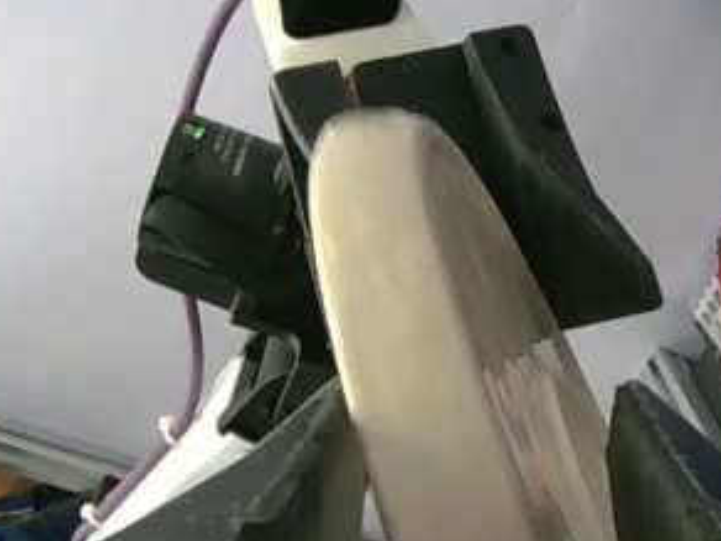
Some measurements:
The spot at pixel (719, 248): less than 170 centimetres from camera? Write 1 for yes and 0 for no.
1
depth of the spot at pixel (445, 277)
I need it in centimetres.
12.6 centimetres or so.
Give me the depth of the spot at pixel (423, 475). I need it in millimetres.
114 millimetres from the camera.
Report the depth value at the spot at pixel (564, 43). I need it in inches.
The depth is 28.7 inches.
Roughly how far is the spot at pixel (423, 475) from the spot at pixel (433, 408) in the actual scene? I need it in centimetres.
Close to 0.8 centimetres.
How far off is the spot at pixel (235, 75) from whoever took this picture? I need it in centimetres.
Roughly 74.7 centimetres from the viewpoint.
